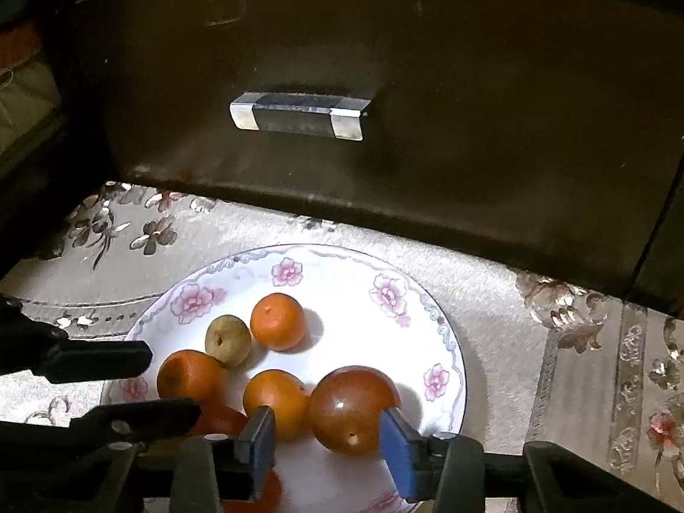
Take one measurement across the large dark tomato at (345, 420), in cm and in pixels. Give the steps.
True span ≈ 3.9 cm
Opposite edges: (332, 451), (369, 367)
Span in the image = √((369 - 332)² + (451 - 367)²) = 92 px
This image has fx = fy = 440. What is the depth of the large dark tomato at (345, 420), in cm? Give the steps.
Distance from the camera = focal length × true span / span in the image = 440 × 3.9 / 92 = 18.7 cm
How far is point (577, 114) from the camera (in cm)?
18.1
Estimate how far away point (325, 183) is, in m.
0.29
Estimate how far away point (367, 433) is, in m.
0.17
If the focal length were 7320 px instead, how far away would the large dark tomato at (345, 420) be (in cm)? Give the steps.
Distance from the camera = focal length × true span / span in the image = 7320 × 3.9 / 92 = 310.3 cm
